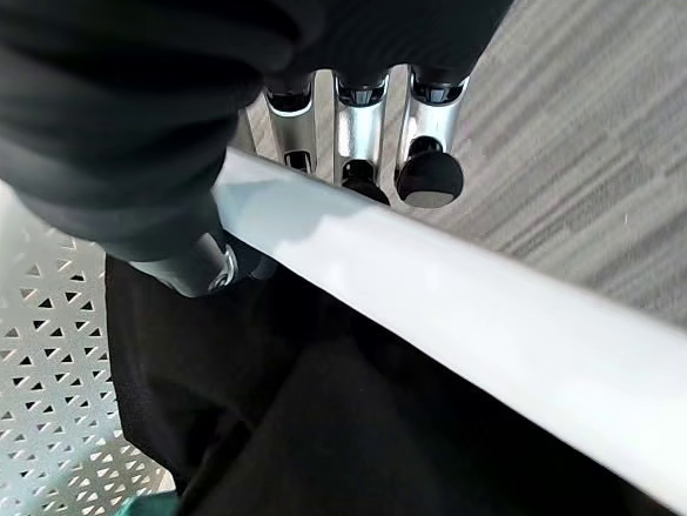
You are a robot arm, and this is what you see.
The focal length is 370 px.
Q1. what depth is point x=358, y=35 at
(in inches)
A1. approximately 2.6in

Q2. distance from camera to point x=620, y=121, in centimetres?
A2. approximately 66.2cm

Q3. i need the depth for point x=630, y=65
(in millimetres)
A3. approximately 668mm

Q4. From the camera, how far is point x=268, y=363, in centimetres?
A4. approximately 10.6cm

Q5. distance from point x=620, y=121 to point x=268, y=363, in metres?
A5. approximately 0.785m

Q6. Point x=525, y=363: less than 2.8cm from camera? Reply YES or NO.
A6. NO

